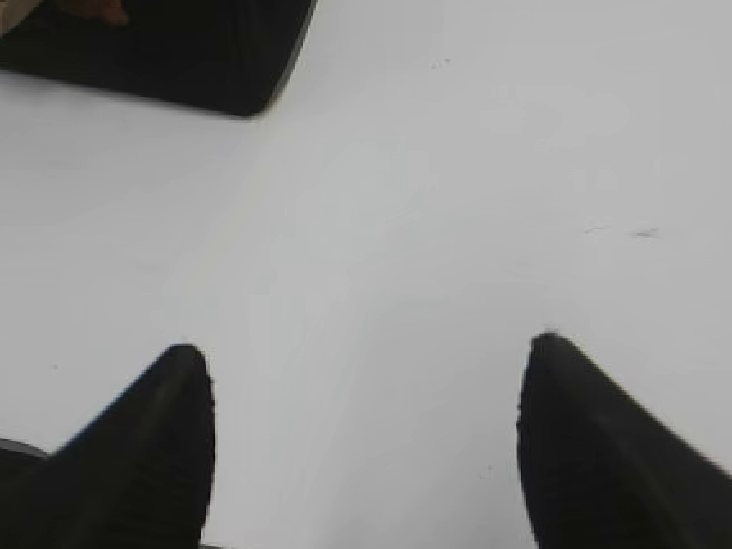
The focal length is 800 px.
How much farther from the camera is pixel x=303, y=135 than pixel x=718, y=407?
Close to 7.0cm.

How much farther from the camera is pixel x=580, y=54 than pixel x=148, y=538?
Close to 33.5cm.

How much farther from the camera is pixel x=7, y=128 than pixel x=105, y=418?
Close to 30.0cm.

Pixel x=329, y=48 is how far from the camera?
I'd say 42.7cm.

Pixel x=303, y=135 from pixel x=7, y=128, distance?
My estimate is 14.5cm.

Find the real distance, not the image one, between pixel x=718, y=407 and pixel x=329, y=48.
Best guess: 25.8cm.

